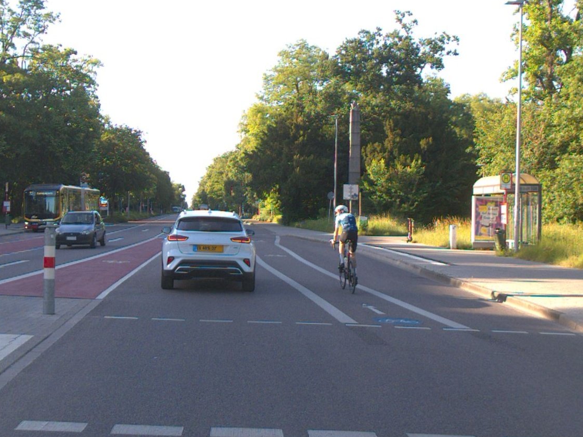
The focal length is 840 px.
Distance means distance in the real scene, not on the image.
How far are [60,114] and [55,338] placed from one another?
68666mm

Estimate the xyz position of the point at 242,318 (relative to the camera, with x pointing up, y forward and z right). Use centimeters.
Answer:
(-137, 1212, -71)

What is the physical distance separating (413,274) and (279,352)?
1409 centimetres

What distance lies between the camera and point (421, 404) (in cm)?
701

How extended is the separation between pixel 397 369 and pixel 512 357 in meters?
1.82

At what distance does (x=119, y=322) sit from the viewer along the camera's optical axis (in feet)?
37.1

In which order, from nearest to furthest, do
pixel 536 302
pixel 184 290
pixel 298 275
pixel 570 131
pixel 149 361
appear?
1. pixel 149 361
2. pixel 536 302
3. pixel 184 290
4. pixel 298 275
5. pixel 570 131

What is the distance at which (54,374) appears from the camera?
7627mm

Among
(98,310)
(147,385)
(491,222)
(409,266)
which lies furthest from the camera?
(491,222)

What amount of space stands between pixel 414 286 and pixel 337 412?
1254 cm

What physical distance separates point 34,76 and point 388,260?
5649cm

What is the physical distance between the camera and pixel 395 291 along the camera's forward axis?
691 inches

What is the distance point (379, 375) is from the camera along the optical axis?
8165 millimetres

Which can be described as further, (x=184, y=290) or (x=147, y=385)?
(x=184, y=290)

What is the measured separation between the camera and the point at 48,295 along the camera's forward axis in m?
14.3

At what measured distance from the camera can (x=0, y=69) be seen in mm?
73233

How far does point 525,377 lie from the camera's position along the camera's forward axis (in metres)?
8.47

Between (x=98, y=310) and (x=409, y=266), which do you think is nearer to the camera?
(x=98, y=310)

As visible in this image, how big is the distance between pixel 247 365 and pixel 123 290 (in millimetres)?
7615

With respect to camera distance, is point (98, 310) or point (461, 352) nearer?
point (461, 352)

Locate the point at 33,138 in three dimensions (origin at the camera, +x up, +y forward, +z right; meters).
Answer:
(6.77, 73.29, -22.88)

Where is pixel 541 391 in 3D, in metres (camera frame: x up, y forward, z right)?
(-1.48, 7.79, 2.23)

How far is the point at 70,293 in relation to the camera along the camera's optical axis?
14554 millimetres
